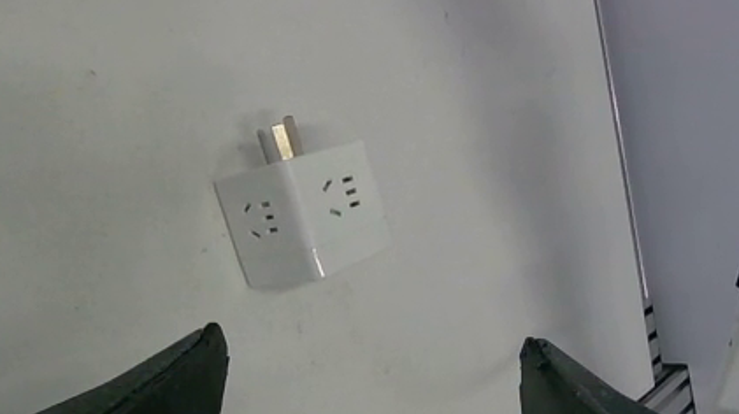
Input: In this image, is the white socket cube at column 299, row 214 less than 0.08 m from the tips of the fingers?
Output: no
